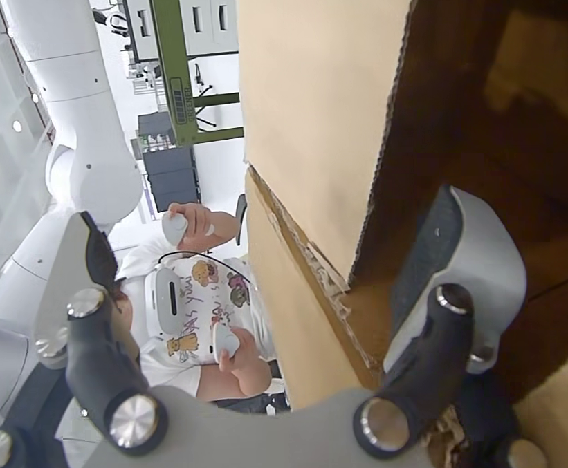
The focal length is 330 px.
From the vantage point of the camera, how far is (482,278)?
0.080 meters

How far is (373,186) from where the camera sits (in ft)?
0.337

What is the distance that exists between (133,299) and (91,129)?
566 mm

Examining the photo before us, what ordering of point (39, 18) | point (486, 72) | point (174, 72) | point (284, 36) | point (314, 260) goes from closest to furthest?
point (284, 36)
point (314, 260)
point (486, 72)
point (39, 18)
point (174, 72)

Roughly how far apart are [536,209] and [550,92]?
2.51 inches

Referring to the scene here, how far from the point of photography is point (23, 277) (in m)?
0.401

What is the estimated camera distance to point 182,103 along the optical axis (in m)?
0.718

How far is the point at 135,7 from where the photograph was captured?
1360 millimetres

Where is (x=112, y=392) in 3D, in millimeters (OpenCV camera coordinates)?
(-33, 31, 65)

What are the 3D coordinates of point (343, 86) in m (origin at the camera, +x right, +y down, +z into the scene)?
(0.017, -0.044, 0.095)

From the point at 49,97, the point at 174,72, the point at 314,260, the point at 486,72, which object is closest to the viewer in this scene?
the point at 314,260

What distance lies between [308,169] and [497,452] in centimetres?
10.5

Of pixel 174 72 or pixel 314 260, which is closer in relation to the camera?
pixel 314 260

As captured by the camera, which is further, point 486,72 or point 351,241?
point 486,72

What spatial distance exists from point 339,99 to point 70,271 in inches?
3.69

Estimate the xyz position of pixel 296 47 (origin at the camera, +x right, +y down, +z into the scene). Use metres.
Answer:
(0.004, -0.067, 0.112)

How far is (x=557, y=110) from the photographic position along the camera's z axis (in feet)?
0.549

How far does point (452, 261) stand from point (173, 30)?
2.403ft

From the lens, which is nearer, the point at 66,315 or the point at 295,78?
the point at 66,315

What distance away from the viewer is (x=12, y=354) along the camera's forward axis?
402 millimetres

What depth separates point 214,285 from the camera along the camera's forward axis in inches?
33.76

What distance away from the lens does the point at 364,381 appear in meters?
0.125
